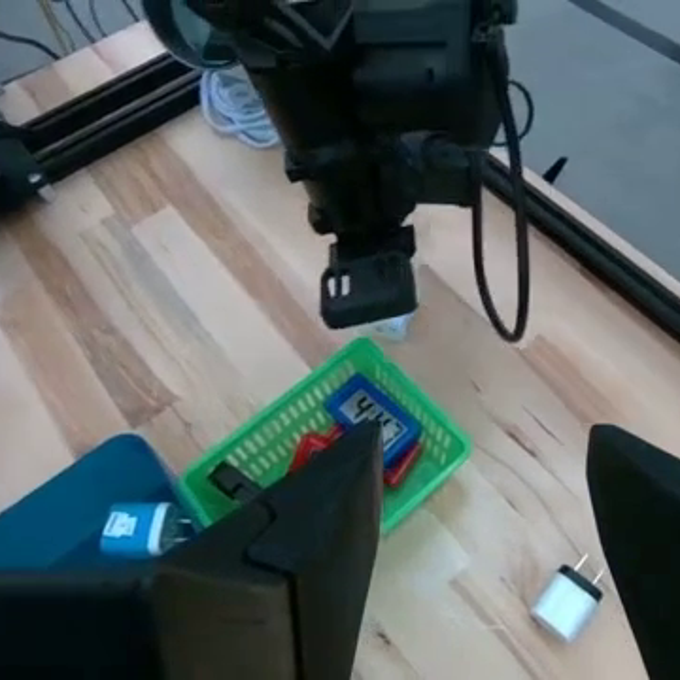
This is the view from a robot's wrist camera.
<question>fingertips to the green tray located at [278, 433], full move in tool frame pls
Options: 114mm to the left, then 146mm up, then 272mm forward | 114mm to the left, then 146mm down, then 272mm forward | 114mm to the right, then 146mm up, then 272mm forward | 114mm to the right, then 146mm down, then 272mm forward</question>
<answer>114mm to the left, then 146mm down, then 272mm forward</answer>
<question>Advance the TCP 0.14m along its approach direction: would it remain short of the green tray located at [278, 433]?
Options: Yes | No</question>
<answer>Yes</answer>
